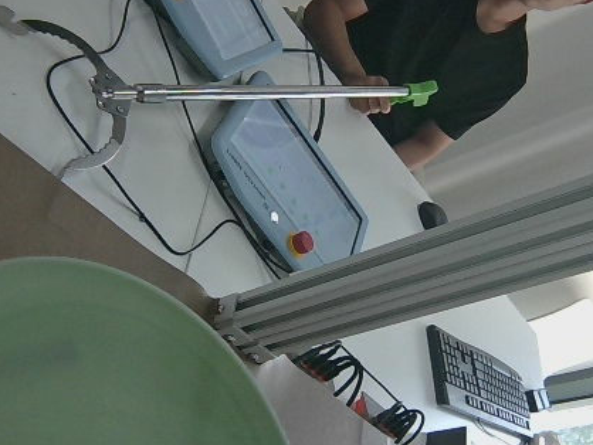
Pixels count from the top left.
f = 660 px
pixel of the operator	x=468, y=21
less depth (the point at x=508, y=2 vs the point at x=368, y=383)	the point at x=368, y=383
